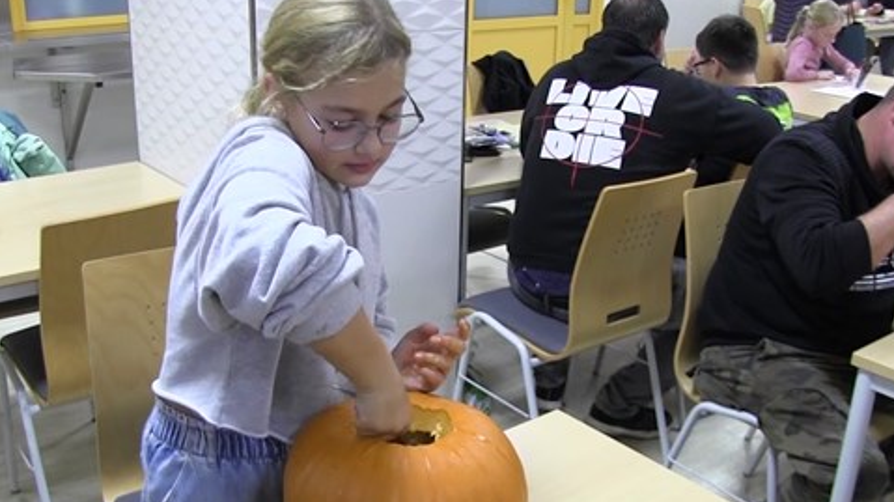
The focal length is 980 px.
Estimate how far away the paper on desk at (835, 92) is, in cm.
443.4
